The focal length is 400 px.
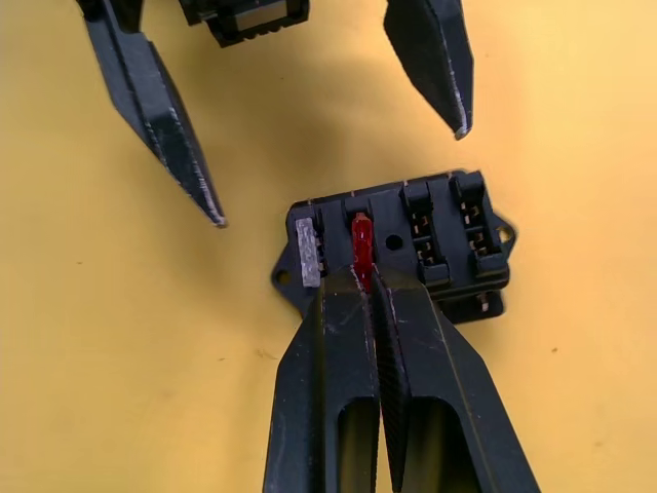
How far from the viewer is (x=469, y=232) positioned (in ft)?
0.418

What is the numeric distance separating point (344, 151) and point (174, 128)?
0.236ft

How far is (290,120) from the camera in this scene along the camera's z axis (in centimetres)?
15.9

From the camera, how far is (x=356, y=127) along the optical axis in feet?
0.531

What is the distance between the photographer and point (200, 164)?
0.108m

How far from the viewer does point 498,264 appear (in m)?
0.122

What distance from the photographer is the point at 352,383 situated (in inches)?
2.37

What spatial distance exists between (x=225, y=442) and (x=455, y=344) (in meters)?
0.088

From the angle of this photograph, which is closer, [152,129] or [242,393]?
[152,129]

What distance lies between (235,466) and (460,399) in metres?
0.089

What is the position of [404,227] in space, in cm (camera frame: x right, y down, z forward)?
(2.4, -0.5, 12.8)

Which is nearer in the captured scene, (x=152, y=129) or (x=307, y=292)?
(x=152, y=129)

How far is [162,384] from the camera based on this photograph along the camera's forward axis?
127 millimetres

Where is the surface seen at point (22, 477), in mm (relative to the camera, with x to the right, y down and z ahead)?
(-90, 68, 116)

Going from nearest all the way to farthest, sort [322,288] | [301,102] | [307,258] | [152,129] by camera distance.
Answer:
[322,288] < [152,129] < [307,258] < [301,102]

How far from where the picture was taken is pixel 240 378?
129mm

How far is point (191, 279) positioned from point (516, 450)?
111 millimetres

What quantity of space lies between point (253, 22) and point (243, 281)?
0.293 ft

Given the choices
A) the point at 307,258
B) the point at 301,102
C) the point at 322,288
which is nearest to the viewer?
the point at 322,288

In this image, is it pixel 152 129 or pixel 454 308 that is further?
pixel 454 308

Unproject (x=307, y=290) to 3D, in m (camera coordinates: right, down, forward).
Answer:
(-0.007, 0.015, 0.131)

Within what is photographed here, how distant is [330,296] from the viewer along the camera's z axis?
0.076m
